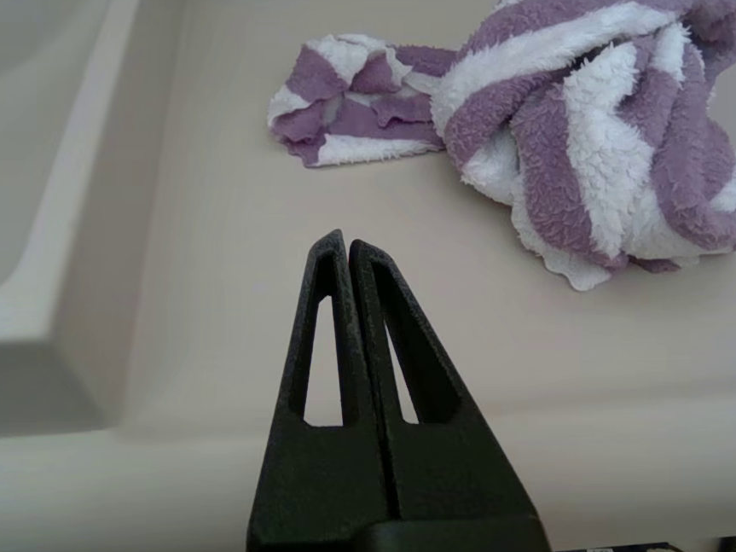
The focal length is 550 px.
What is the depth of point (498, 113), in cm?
22.0
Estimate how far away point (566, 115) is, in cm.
20.0
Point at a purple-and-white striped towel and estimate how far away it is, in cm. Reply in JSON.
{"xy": [561, 109], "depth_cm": 20.1}
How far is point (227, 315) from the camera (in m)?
0.227
